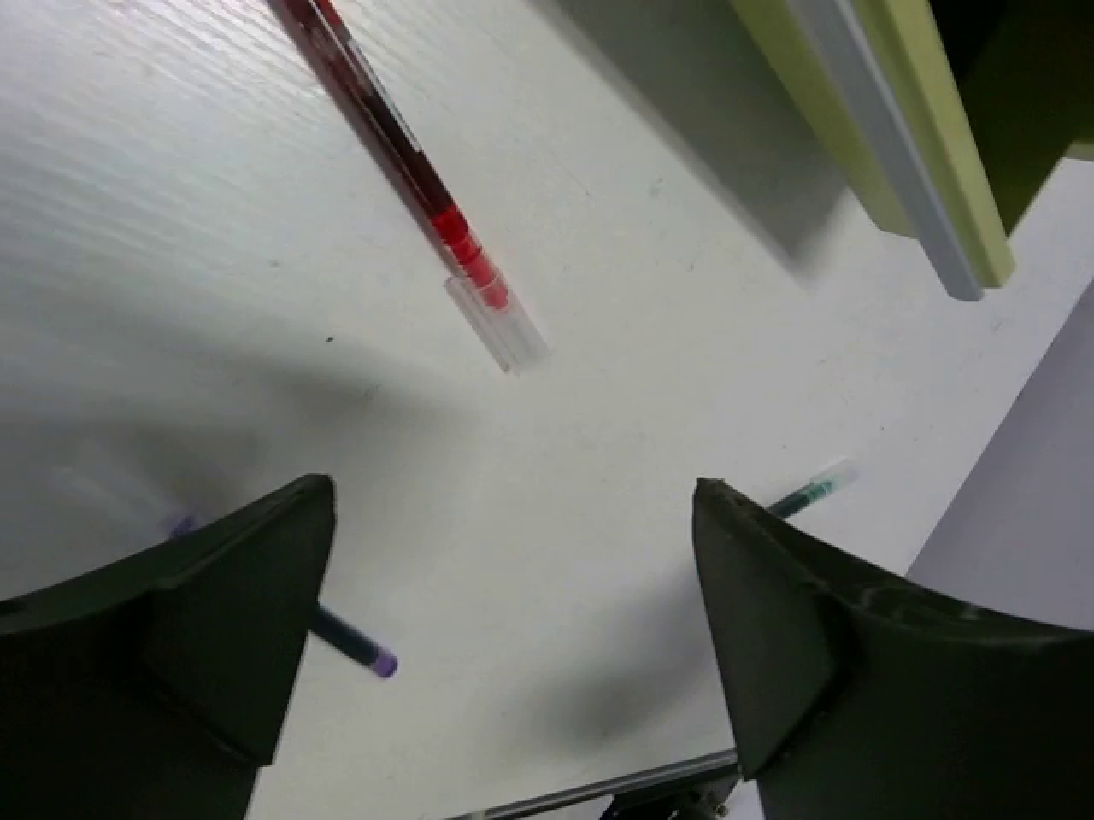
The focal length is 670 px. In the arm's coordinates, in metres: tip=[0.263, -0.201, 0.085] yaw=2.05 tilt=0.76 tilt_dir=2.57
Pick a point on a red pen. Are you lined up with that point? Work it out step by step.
Red pen: pixel (481, 291)
Going straight down, the gripper lands at: (361, 376)
Gap right in the picture ≈ 0.039 m
Gap up in the picture ≈ 0.019 m
Picture right, in the arm's axes = (cos(yaw), sin(yaw)) = (cos(2.05), sin(2.05)) = (-0.461, 0.887)
Picture up, in the arm's axes = (-sin(yaw), cos(yaw)) = (-0.887, -0.461)
Move = gap right × picture right + gap up × picture up = 0.039 × (-0.461, 0.887) + 0.019 × (-0.887, -0.461) = (-0.035, 0.026) m
Target = tip + move = (0.263, -0.201) + (-0.035, 0.026) = (0.228, -0.175) m
Distance to move = √((-0.035)² + 0.026²) = 0.044 m
Lined up (within 0.02 m)? 0.044 ≥ 0.02, so no
